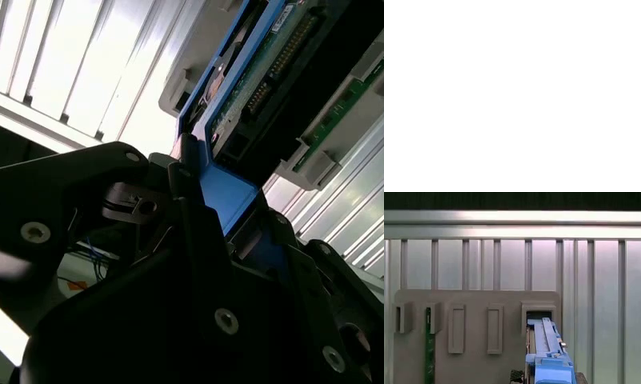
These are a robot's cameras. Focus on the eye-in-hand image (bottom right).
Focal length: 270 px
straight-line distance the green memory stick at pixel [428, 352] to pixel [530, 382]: 229 millimeters
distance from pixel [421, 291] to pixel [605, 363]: 250 millimeters
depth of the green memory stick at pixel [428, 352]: 335 millimeters
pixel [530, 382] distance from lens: 134 millimeters
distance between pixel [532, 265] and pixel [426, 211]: 153 millimeters
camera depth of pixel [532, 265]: 344 millimeters
